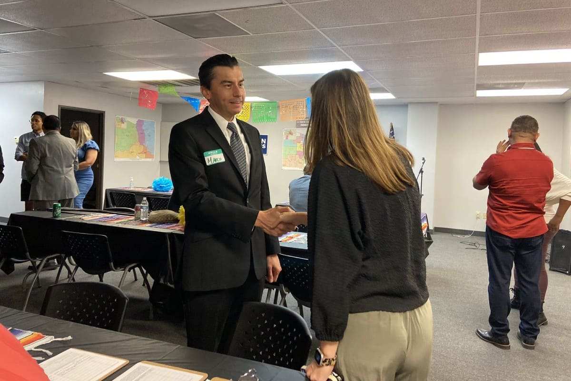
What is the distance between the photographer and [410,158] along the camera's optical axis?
1245 mm

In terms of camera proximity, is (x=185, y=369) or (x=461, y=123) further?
(x=461, y=123)

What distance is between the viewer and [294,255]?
314 cm

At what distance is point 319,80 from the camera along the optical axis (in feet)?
3.92

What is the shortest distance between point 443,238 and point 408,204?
7.25 metres

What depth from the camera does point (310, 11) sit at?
132 inches

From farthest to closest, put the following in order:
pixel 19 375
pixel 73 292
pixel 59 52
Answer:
pixel 59 52 → pixel 73 292 → pixel 19 375

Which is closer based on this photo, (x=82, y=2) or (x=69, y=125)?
(x=82, y=2)

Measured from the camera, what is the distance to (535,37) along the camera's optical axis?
383 cm

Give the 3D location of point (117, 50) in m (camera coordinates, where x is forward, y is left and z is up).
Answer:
(4.94, 1.91, 1.59)

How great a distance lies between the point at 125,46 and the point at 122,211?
1.79m

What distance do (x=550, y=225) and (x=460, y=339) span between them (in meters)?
1.22

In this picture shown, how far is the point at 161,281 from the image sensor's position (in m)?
3.55

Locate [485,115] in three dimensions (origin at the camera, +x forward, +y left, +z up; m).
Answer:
(8.12, -3.73, 1.41)

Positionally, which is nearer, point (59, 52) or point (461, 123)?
point (59, 52)

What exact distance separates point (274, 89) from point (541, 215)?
5.10 metres

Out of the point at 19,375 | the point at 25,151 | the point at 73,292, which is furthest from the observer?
the point at 25,151

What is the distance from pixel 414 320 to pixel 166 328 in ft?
8.86

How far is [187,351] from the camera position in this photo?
4.48 ft

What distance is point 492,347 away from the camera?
321cm

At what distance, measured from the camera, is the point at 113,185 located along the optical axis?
915 centimetres

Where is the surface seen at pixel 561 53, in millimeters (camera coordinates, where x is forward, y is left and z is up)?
(4449, -2828, 1401)

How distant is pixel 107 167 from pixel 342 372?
871 cm
